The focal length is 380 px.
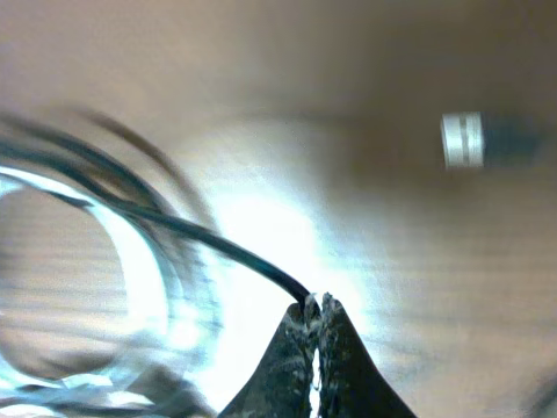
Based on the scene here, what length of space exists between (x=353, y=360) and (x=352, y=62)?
9.9cm

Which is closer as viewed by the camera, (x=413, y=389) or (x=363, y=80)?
(x=363, y=80)

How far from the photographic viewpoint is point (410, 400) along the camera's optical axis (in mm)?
151

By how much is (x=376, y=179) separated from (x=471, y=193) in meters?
0.034

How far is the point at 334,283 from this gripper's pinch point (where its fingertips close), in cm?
5.3

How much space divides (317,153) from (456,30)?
0.200ft

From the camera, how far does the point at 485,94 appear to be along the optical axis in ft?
0.396

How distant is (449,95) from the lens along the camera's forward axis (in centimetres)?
12.3

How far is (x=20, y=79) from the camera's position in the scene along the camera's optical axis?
149 mm

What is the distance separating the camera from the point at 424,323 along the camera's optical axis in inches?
5.62

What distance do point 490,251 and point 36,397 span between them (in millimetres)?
210

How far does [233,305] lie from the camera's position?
15.5cm

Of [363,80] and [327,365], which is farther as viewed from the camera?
[363,80]

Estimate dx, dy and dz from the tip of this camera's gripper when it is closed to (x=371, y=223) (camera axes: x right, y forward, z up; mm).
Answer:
(28, 43, 29)

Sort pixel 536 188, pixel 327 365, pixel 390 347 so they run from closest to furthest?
pixel 327 365, pixel 536 188, pixel 390 347

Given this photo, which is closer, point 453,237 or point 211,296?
point 453,237

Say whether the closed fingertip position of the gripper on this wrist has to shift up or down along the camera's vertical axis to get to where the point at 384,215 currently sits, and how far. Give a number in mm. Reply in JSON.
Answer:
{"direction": "up", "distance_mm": 32}

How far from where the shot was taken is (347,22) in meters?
0.124

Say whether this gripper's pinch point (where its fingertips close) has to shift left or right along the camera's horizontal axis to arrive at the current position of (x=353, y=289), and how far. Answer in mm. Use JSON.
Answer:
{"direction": "right", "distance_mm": 22}

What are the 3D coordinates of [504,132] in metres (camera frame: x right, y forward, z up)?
(0.077, 0.122, 0.026)

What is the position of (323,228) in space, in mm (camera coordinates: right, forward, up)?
(17, 141, -7)

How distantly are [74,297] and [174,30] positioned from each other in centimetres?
11.8

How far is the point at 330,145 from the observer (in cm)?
13.4

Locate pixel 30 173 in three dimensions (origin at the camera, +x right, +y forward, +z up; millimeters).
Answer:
(-99, 157, 14)

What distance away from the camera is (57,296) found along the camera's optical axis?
0.554 feet

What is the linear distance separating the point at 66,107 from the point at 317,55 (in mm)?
97

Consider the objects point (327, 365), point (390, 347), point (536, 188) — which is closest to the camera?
point (327, 365)
